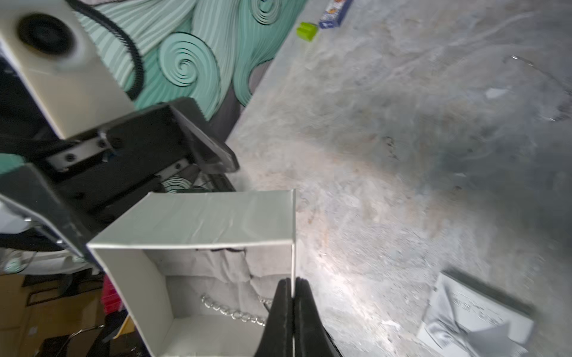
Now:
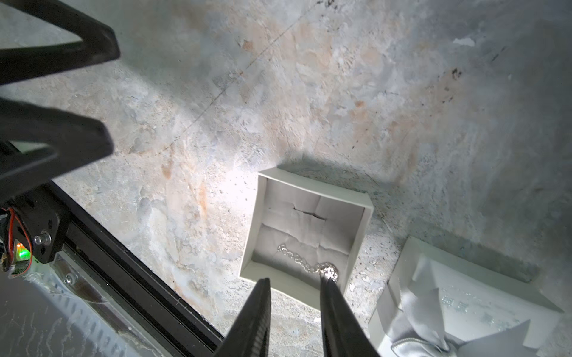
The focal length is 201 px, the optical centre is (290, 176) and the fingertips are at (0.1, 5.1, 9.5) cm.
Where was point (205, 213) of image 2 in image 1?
[325, 244]
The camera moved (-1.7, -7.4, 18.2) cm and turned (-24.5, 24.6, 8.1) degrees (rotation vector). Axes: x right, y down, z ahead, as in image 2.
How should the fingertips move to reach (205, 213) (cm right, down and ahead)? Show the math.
In image 1: (325, 244)
Lens distortion: small, but non-square pixels can throw off triangulation
Depth by eye ≈ 17.7 cm
Right of the camera ≈ -7.6 cm
Down from the camera ≈ 3.0 cm
From the fingertips = (right, down, depth) - fingertips = (-7.6, 3.0, 17.7) - (0.1, 5.1, 9.5) = (-7.7, -2.1, 8.2) cm
Would closing now pinch that exact spot? no
